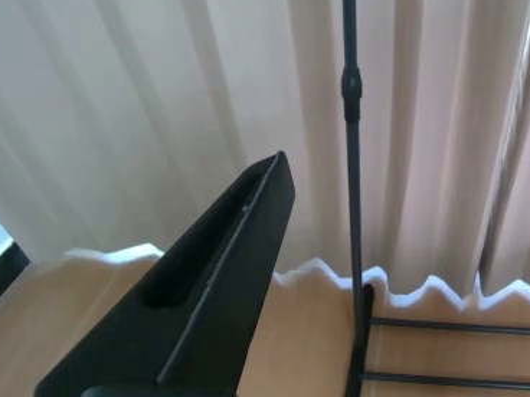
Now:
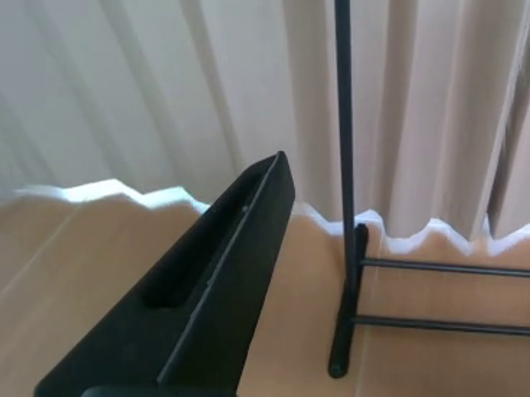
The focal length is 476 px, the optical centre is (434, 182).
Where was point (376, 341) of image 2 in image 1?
[381, 395]
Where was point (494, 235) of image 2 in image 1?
[485, 292]
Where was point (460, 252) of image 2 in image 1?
[454, 310]
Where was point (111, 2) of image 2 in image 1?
[158, 116]
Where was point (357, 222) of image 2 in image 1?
[365, 279]
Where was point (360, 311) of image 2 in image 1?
[367, 367]
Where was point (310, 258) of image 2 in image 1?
[323, 316]
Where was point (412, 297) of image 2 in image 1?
[412, 353]
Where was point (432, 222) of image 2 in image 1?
[431, 279]
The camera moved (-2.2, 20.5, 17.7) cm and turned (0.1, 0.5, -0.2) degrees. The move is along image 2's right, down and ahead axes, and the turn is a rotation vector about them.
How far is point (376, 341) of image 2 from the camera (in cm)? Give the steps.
In image 1: (381, 395)
Lens distortion: small
Without the rotation = (381, 395) rotated by (-0.1, -0.5, 0.2) degrees = (376, 396)
Parallax in y = 396 − 341 = 55 px
Pixels from centre = 396 − 182 = 214 px
Depth = (focal length × move down − pixels from centre × move ahead) ÷ parallax = (476 × 20.5 − 214 × 17.7) ÷ 55 = (9758 − 3787.8) ÷ 55 = 5970.2 ÷ 55 = 108.5 cm
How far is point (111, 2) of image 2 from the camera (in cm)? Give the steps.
In image 1: (158, 116)
Lens distortion: small
Without the rotation = (158, 116) rotated by (-0.1, -0.5, 0.2) degrees = (153, 116)
Parallax in y = 116 − 2 = 114 px
Pixels from centre = 116 − 182 = -66 px
Depth = (focal length × move down − pixels from centre × move ahead) ÷ parallax = (476 × 20.5 − (-66) × 17.7) ÷ 114 = (9758 − (-1168.2)) ÷ 114 = 10926.2 ÷ 114 = 95.8 cm
